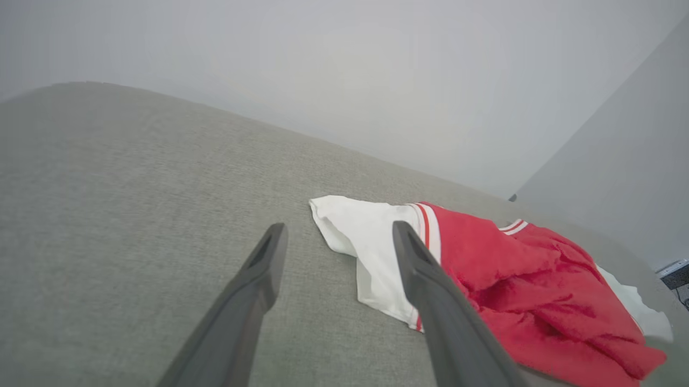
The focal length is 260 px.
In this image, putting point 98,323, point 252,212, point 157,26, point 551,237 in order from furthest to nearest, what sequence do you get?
point 157,26, point 551,237, point 252,212, point 98,323

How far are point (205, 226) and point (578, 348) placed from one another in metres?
0.328

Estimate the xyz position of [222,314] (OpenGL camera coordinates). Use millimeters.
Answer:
(-31, -28, -67)

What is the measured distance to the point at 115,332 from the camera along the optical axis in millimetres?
150

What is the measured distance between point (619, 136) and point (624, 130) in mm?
16

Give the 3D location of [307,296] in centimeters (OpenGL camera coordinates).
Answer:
(-2.9, -7.0, -20.2)

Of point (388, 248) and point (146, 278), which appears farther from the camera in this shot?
point (388, 248)

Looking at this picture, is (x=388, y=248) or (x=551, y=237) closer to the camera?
(x=388, y=248)

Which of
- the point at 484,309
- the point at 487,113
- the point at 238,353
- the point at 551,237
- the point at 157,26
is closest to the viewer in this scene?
the point at 238,353

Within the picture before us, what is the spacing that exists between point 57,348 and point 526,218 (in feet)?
1.782

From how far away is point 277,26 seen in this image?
1.515 ft

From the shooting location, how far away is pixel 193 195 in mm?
235

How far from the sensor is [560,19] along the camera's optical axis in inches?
17.74

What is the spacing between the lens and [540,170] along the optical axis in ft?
2.197

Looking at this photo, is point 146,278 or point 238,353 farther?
point 146,278

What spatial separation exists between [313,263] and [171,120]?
0.251m

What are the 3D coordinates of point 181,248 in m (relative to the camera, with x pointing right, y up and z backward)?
(-0.123, -0.033, -0.198)

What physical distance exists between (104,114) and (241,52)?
0.286 metres

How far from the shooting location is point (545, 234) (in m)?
0.333

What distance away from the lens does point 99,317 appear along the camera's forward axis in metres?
0.152

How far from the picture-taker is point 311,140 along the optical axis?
0.386 meters

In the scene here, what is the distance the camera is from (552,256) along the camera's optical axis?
0.278m

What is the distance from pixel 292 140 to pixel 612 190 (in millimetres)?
836
